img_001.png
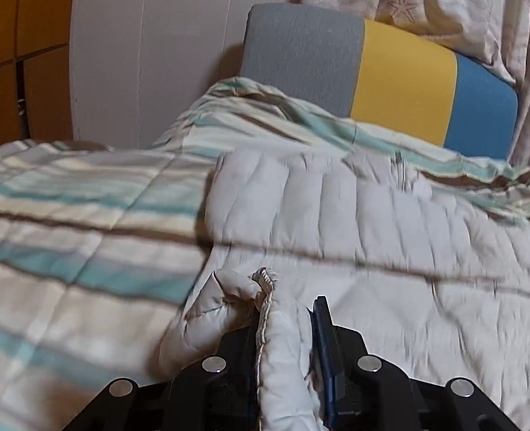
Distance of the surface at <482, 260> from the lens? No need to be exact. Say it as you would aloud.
thirty-three centimetres
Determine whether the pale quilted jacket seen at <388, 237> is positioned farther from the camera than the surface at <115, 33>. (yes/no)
no
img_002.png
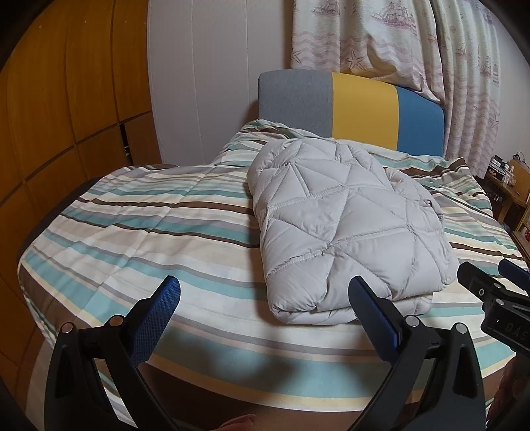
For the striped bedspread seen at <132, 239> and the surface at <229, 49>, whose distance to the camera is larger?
the surface at <229, 49>
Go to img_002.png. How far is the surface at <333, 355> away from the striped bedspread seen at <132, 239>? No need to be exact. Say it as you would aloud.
thirty-eight centimetres
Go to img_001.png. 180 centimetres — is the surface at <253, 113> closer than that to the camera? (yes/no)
yes
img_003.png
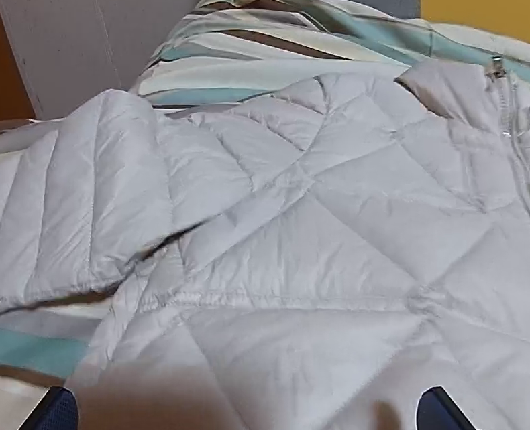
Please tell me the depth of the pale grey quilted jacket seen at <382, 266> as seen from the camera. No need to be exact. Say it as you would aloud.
nineteen centimetres
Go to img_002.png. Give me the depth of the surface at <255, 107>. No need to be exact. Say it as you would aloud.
one hundred twenty-three centimetres
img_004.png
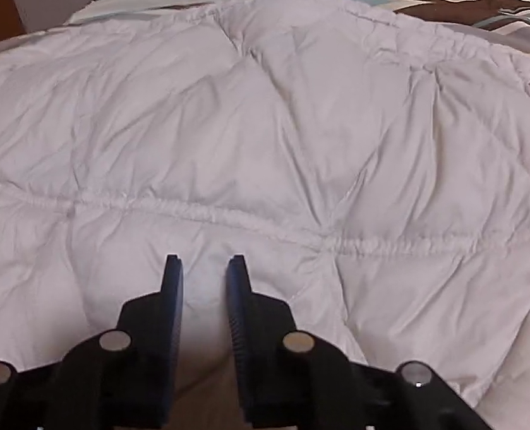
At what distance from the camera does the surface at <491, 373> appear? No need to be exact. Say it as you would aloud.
eleven centimetres
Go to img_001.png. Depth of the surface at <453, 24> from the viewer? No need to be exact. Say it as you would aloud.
eighty-one centimetres
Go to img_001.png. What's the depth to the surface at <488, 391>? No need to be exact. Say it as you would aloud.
seventeen centimetres
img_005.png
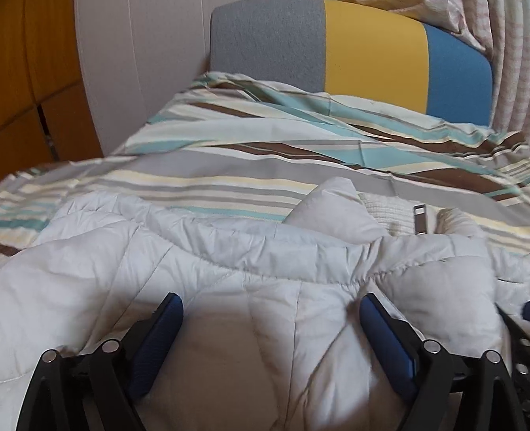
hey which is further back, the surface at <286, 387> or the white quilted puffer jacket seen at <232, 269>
the white quilted puffer jacket seen at <232, 269>
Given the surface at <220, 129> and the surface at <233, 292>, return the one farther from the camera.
the surface at <220, 129>
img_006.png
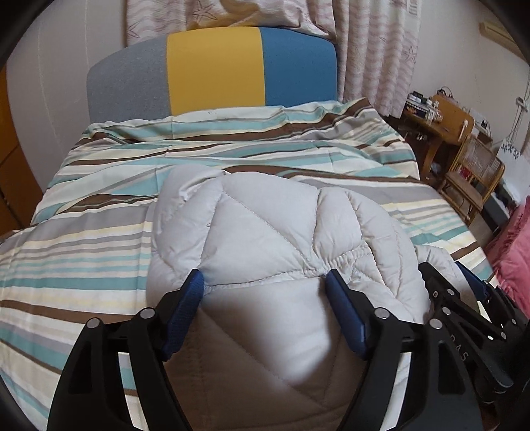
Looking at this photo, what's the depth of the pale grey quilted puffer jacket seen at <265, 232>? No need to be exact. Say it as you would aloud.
thirteen centimetres
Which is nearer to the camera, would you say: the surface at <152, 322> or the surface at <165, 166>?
the surface at <152, 322>
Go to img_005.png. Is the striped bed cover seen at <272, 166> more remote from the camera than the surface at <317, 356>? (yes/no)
yes
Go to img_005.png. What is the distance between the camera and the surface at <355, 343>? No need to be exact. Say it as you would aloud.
nine centimetres
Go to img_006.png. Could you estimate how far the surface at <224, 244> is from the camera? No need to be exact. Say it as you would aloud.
twelve centimetres
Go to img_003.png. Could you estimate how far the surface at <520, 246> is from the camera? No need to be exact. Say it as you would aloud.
twenty-one centimetres
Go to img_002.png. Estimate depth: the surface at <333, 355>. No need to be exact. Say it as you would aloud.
eighteen centimetres
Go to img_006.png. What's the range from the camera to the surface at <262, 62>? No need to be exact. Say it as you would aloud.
sixty-four centimetres
